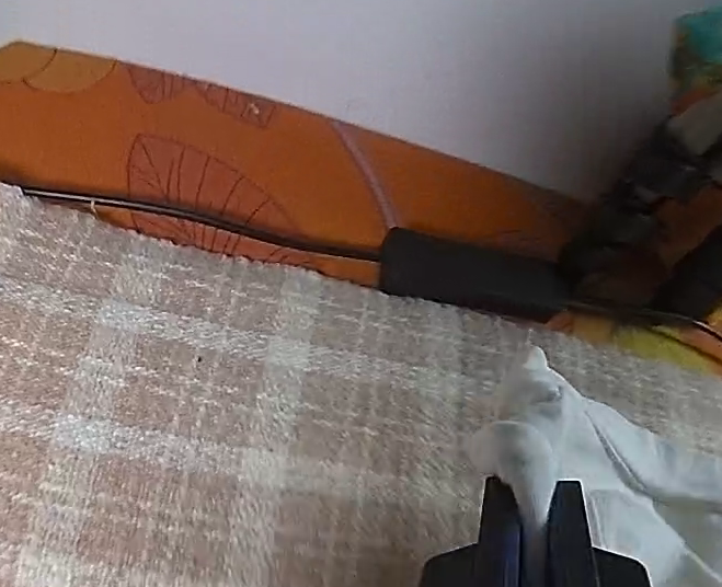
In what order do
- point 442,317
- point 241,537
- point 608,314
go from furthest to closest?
point 608,314, point 442,317, point 241,537

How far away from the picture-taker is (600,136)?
0.869 feet

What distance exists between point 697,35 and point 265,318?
14.7 centimetres

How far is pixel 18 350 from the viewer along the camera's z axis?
17.3 cm

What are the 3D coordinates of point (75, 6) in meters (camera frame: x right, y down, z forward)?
(-0.122, -0.114, 0.240)

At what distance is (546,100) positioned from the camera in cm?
25.5

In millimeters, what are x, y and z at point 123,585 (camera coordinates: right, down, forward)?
(-61, 68, 146)

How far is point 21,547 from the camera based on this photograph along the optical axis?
143mm

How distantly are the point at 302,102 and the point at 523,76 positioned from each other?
9.0 centimetres

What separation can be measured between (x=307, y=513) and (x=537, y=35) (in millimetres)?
183

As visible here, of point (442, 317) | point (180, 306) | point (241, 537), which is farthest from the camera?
point (442, 317)

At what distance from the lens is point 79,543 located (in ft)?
0.487

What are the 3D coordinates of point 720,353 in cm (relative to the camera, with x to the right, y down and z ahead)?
(15.4, 2.6, 26.1)

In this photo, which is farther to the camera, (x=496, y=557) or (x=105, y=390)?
(x=105, y=390)

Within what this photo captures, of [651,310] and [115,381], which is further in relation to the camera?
[651,310]

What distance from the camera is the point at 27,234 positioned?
0.194 meters

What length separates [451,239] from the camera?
0.257 meters

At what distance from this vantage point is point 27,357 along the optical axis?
0.565ft

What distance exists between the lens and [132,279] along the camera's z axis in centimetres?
19.7

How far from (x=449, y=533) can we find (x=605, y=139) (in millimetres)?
177

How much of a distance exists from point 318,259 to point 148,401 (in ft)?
0.257

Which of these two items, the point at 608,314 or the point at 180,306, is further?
the point at 608,314

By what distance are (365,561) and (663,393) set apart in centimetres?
13.5
